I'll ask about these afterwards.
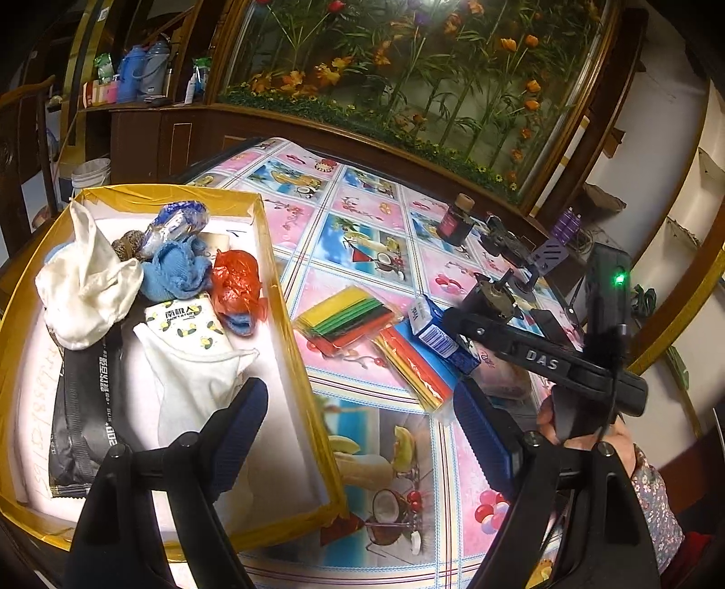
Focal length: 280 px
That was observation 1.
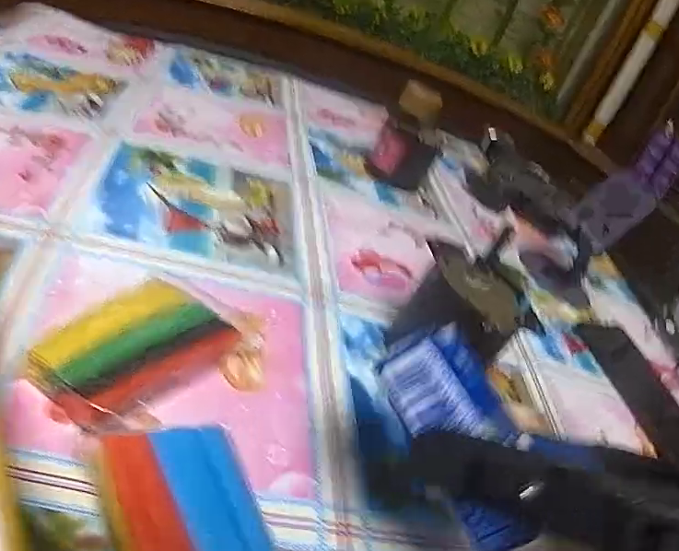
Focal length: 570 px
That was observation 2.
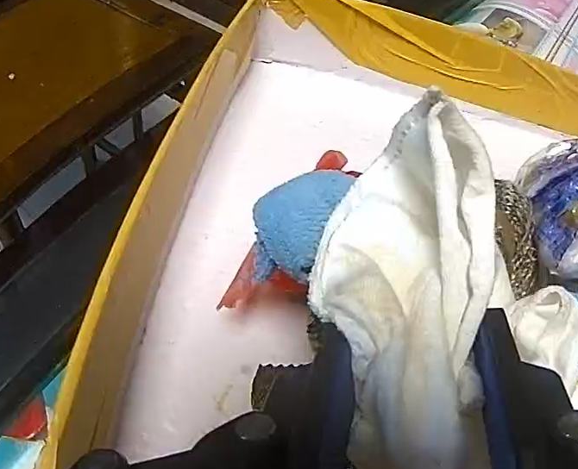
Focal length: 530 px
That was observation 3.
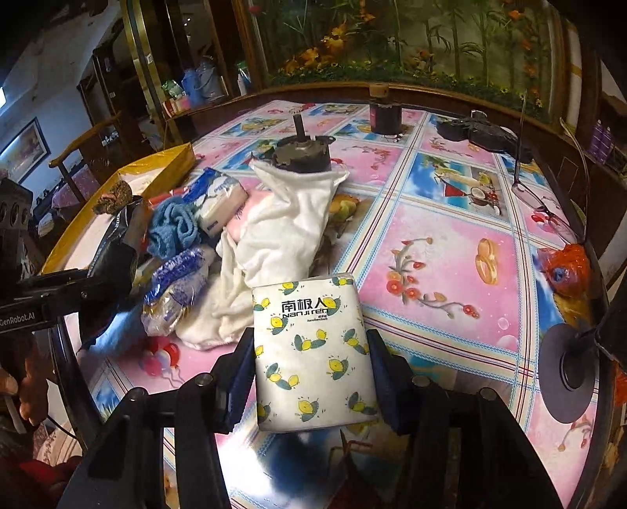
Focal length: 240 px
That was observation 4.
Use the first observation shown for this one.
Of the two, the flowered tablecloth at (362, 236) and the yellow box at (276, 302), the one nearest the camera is the yellow box.
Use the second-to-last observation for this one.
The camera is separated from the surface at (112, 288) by 128 millimetres.
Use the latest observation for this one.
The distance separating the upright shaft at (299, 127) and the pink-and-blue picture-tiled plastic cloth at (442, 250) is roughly 173 millimetres.
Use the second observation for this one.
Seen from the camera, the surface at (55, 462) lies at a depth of 174 millimetres.
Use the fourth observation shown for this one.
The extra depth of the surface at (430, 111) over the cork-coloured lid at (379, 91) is 161 millimetres.
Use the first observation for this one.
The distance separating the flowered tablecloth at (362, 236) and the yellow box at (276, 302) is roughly 227 millimetres.
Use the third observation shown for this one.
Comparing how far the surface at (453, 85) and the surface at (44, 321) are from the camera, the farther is the surface at (453, 85).
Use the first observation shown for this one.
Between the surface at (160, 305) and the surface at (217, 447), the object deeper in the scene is the surface at (160, 305).
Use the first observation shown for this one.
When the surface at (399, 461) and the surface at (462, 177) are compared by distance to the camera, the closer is the surface at (399, 461).
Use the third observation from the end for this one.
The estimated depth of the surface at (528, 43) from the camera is 1421 millimetres.
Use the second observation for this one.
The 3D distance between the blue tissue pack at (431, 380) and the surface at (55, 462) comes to 137 millimetres.
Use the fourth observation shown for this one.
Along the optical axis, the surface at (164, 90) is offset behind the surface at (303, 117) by 885 millimetres.
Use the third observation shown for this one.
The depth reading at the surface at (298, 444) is 81 millimetres.
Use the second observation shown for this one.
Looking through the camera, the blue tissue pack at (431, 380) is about 195 millimetres away.
